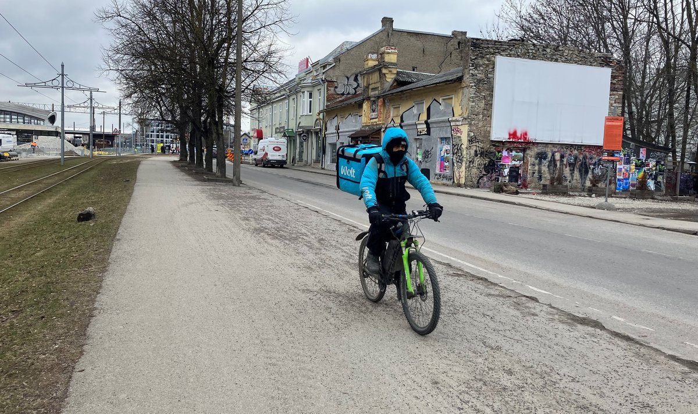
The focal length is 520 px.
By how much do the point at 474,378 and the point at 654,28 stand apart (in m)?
30.5

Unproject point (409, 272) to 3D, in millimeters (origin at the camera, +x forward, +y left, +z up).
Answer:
(4641, -541, -580)

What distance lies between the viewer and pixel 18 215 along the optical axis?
477 inches

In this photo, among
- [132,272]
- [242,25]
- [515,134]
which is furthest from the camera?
[515,134]

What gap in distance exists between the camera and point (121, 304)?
5.26m

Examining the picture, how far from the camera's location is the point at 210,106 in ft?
81.0

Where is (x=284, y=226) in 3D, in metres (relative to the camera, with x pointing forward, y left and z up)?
(10.75, 1.34, -0.41)

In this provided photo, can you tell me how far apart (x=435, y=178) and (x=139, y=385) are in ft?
87.0

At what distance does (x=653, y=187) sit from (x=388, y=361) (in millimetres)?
28122

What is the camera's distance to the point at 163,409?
315 centimetres

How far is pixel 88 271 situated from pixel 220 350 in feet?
11.1

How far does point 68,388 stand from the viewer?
339cm

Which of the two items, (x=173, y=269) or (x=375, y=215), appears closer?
(x=375, y=215)

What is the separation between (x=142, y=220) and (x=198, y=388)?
833 centimetres

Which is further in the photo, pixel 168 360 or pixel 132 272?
pixel 132 272

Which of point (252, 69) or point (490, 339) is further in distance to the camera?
point (252, 69)

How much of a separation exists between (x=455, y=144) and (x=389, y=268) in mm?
22987

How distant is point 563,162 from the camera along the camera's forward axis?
27.1 m

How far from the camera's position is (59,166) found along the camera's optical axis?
37.2 metres

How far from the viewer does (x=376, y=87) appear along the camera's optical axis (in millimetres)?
35938

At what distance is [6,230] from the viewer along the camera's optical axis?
32.9 ft

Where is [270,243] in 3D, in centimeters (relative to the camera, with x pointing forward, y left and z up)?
(888, 134, -61)

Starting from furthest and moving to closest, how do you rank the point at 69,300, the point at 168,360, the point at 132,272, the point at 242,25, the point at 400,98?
the point at 400,98 > the point at 242,25 > the point at 132,272 > the point at 69,300 > the point at 168,360
